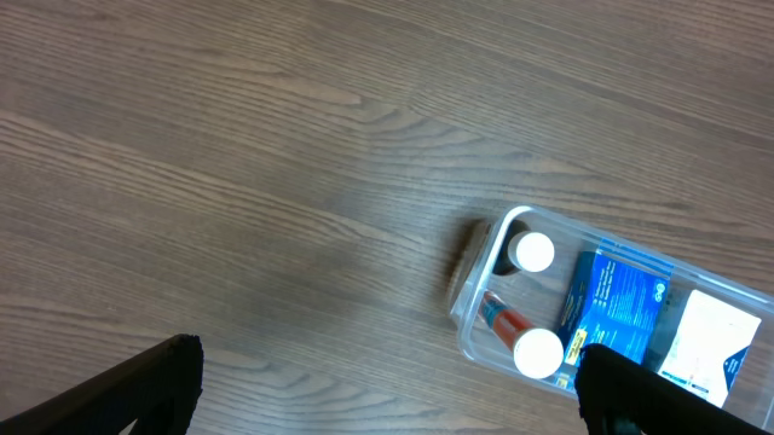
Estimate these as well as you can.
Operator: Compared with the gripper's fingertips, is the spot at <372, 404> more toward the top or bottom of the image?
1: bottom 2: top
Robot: 1
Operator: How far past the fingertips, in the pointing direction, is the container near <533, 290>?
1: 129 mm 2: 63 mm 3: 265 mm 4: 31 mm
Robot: 3
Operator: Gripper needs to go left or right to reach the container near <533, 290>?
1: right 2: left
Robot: 1
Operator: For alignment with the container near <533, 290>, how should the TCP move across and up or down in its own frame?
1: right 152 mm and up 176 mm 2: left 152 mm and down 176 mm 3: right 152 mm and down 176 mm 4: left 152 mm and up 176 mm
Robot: 3
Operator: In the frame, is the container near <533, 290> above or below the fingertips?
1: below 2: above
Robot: 2
